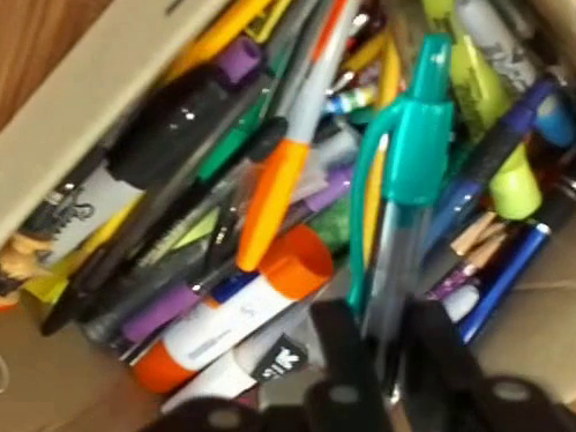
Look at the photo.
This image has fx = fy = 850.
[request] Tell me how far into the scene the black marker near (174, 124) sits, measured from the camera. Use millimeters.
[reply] 286 millimetres
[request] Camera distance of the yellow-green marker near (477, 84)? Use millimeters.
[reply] 284 millimetres
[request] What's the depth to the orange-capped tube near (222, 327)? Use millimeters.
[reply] 366 millimetres
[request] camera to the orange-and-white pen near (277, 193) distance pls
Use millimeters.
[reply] 324 millimetres
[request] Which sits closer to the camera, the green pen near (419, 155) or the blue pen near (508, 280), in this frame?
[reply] the green pen
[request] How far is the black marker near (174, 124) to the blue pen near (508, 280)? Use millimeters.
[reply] 148 millimetres
